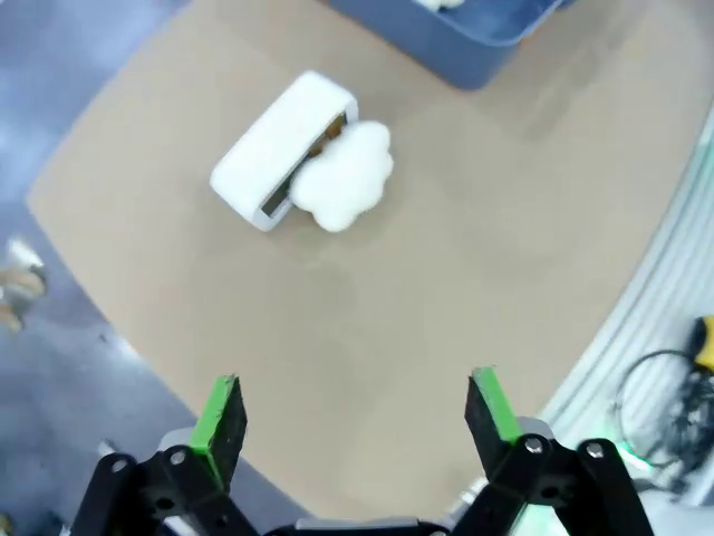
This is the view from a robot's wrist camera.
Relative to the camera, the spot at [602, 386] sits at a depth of 49 centimetres.
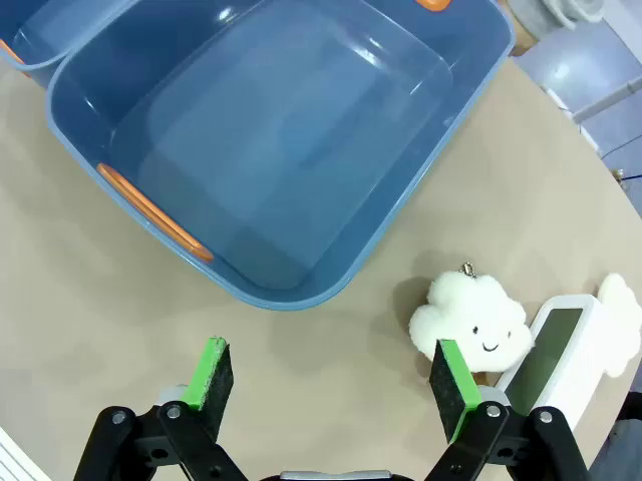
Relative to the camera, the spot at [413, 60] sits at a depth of 28 centimetres.
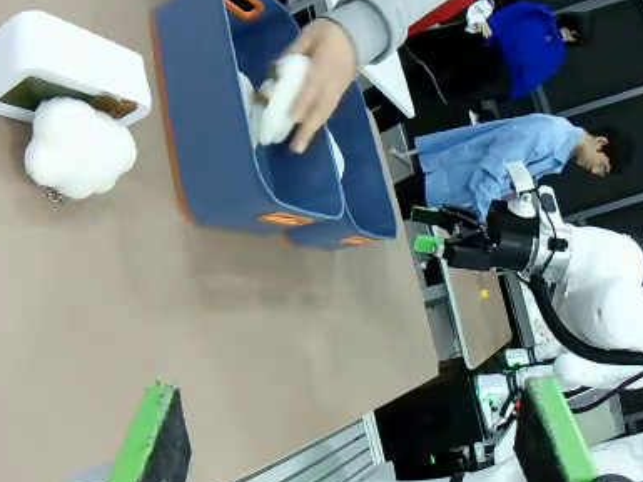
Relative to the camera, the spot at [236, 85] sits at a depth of 54 centimetres.
